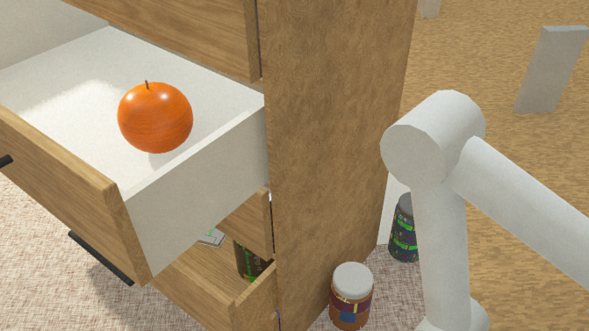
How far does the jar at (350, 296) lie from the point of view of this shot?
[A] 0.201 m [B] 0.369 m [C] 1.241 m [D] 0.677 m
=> D
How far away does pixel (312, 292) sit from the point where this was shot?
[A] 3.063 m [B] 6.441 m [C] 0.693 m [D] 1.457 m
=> C
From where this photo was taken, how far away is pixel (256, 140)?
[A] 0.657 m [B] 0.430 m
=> B
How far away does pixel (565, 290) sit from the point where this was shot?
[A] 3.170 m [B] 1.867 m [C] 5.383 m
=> B
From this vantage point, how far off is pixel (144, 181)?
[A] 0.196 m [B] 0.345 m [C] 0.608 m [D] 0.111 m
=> B
